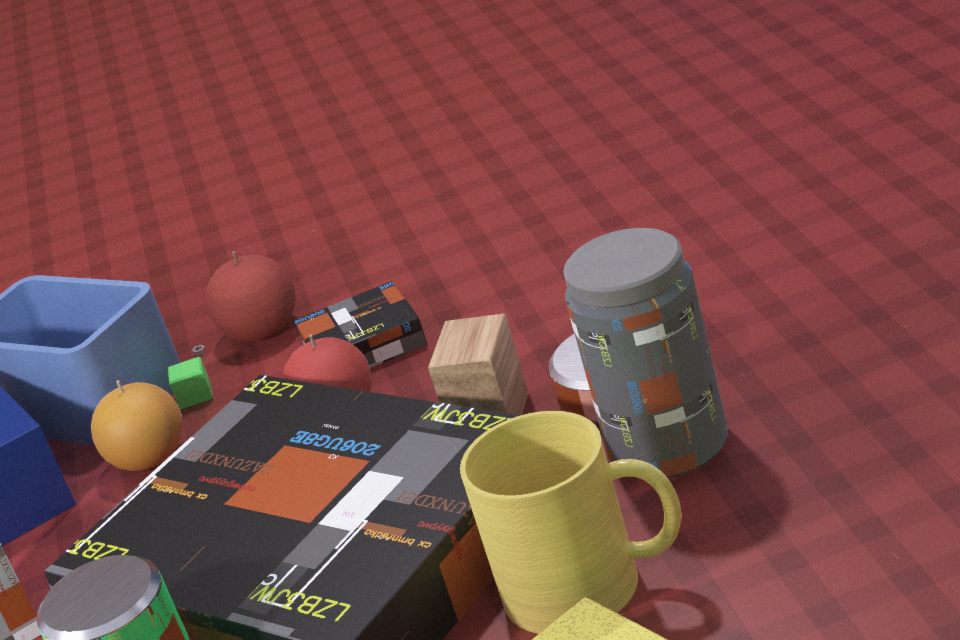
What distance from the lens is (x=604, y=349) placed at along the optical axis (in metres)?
1.099

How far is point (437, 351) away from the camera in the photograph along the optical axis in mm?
1222

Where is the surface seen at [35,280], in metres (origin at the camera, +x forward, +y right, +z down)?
(1.456, -0.367, -0.033)

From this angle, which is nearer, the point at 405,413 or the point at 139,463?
the point at 405,413

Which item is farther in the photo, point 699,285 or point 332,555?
point 699,285

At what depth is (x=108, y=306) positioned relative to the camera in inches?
56.19

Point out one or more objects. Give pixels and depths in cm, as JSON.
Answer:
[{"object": "box", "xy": [309, 518], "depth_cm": 111.1}, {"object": "cube", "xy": [190, 383], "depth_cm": 137.7}]

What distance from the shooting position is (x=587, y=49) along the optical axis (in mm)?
1805

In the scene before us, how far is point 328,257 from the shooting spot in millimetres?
1550

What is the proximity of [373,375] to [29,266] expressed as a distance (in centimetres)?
50.2

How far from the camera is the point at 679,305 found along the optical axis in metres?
1.089

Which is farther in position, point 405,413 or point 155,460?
point 155,460

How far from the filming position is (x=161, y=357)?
4.590 ft

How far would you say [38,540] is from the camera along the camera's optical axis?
1.279 metres

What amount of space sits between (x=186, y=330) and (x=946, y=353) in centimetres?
64.6

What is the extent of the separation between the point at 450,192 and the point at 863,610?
0.709 meters

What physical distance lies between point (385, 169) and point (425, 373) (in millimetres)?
390

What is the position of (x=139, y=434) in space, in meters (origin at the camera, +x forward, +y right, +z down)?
(1.286, -0.248, 0.083)
